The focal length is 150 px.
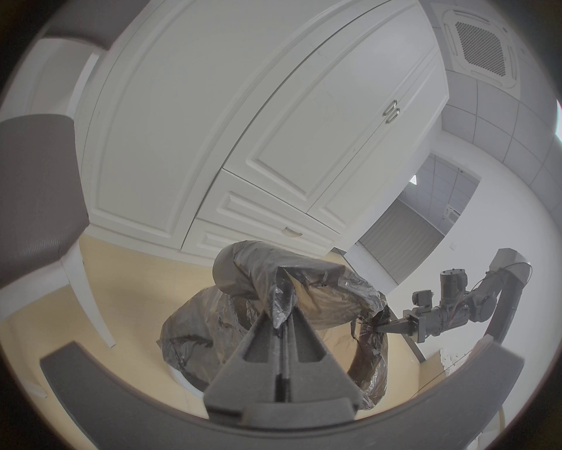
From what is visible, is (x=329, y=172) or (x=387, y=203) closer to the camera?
(x=329, y=172)

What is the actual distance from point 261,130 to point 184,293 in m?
0.612

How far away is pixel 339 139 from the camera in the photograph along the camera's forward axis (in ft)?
1.591

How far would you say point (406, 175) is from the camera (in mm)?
1879

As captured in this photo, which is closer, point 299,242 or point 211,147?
point 211,147

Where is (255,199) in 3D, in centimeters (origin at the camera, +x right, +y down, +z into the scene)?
(-8.4, -8.6, 51.2)

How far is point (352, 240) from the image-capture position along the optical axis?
2372 millimetres

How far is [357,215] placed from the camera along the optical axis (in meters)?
0.847

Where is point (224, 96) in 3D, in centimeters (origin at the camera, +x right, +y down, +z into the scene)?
(-13.6, -31.3, 28.7)

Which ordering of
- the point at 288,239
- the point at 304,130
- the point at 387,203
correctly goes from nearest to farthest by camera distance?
1. the point at 304,130
2. the point at 288,239
3. the point at 387,203

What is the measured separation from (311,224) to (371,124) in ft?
1.685

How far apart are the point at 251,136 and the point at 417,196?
233.68 inches

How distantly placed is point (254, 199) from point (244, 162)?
13.0 centimetres

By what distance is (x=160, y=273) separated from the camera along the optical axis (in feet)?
1.542

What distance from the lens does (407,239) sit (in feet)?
15.514

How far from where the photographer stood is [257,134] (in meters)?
0.384

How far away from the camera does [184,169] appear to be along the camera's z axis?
1.188ft

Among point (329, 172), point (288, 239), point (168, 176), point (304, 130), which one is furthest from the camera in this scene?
point (288, 239)

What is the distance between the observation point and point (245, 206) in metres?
0.511

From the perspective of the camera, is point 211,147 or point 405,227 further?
point 405,227

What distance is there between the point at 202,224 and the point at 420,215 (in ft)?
22.946

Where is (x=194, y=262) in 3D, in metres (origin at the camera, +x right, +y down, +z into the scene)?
(-0.381, 0.165, 0.604)

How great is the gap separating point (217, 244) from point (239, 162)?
337mm
